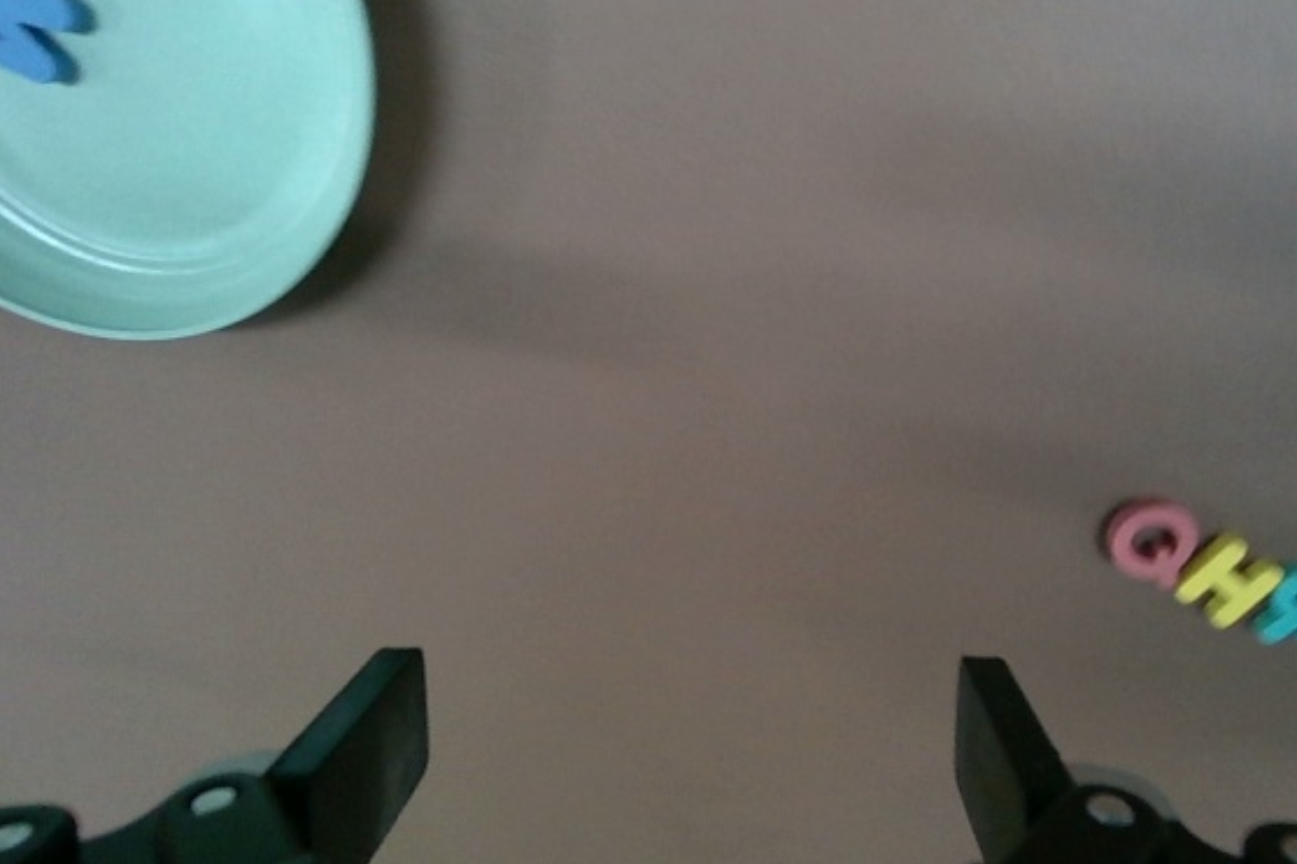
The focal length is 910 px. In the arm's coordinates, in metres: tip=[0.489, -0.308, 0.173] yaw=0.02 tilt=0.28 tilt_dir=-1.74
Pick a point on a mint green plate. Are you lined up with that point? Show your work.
Mint green plate: pixel (175, 185)
Where the gripper would land: (746, 353)
Offset right in the image ≈ -0.200 m
Offset up in the image ≈ 0.065 m
Image right, in the arm's axes = (cos(yaw), sin(yaw)) = (cos(0.02), sin(0.02)) = (1.000, 0.020)
Image up, in the arm's axes = (-sin(yaw), cos(yaw)) = (-0.020, 1.000)
Move = offset right * image right + offset up * image up = -0.200 * (1.000, 0.020) + 0.065 * (-0.020, 1.000) = (-0.201, 0.061) m
New position = tip + move = (0.489, -0.308) + (-0.201, 0.061) = (0.288, -0.247) m
Distance to move = sqrt((-0.201)^2 + 0.061^2) = 0.210 m
Lined up (within 0.02 m)? 0.210 >= 0.02, so no
